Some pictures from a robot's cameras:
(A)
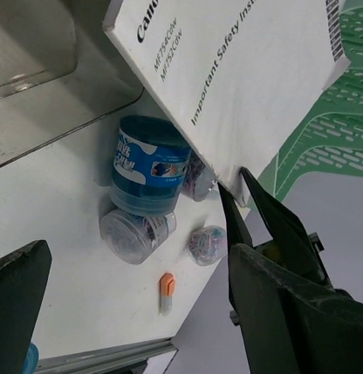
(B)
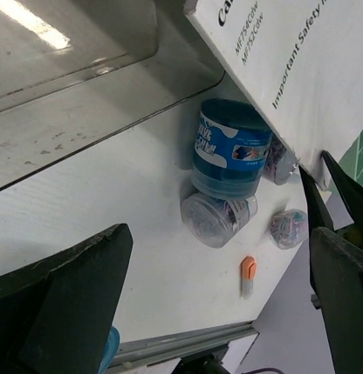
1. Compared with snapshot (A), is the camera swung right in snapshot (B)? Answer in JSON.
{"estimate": "no"}
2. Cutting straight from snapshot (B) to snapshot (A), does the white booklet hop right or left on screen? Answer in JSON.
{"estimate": "left"}
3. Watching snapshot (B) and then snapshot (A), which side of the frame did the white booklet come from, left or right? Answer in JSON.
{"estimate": "right"}
